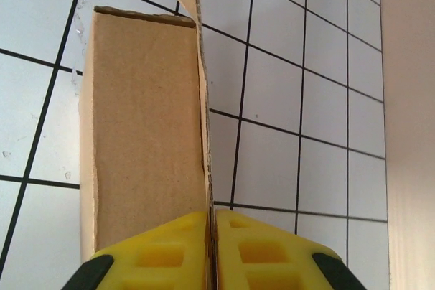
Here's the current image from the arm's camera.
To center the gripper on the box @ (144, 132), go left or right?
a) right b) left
b) left
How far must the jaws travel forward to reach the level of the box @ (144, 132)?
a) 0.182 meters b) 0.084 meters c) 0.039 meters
c) 0.039 meters
